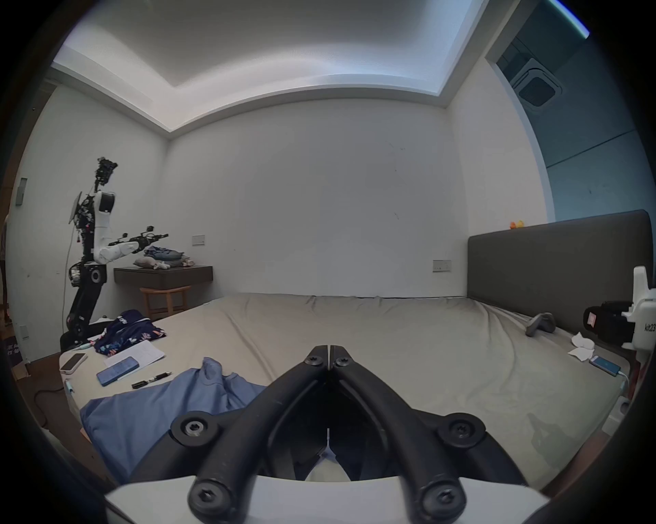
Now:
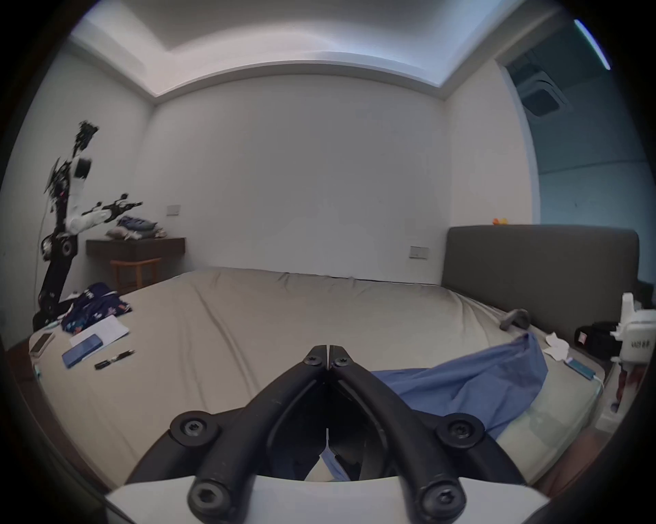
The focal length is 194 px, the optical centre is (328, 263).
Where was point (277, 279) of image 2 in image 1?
[304, 303]
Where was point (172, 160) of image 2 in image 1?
[195, 192]
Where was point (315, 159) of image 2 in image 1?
[332, 183]
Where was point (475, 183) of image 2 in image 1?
[489, 189]
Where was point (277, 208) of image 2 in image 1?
[300, 234]
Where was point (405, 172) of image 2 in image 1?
[420, 187]
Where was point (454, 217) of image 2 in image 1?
[472, 226]
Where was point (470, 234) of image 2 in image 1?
[490, 241]
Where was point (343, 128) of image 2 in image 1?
[356, 150]
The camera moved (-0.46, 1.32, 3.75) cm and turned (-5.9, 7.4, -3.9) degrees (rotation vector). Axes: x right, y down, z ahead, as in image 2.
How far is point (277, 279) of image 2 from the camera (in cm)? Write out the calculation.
In image 1: (304, 303)
Lens distortion: small
Without the rotation = (304, 303) rotated by (5.9, -7.4, 3.9) degrees = (277, 281)
Shift in y = 281 - 279 = 2 px, too small to triangulate
Estimated depth ~ 124.3 cm
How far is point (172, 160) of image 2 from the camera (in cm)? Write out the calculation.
In image 1: (195, 192)
Lens distortion: too large to triangulate
Estimated depth ~ 128.2 cm
